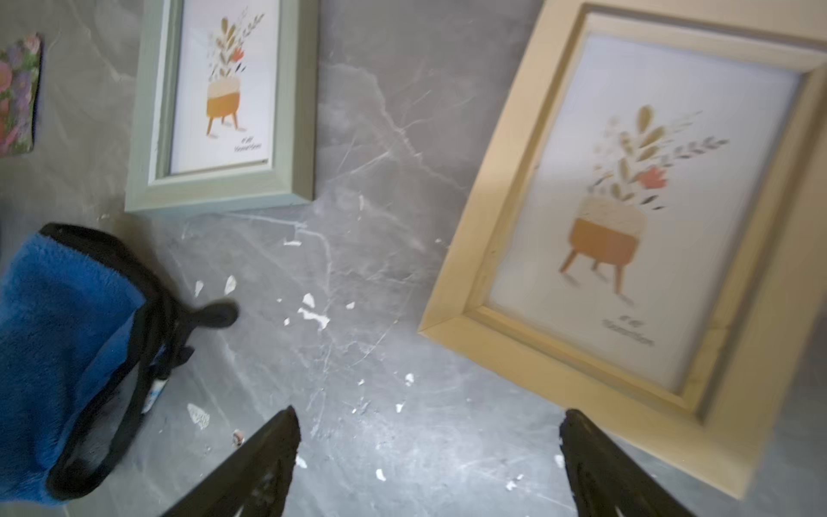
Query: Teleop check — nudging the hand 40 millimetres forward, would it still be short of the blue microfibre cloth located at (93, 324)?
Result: Yep
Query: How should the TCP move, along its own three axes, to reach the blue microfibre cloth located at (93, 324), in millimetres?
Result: 235 millimetres to the left, 45 millimetres down, 103 millimetres forward
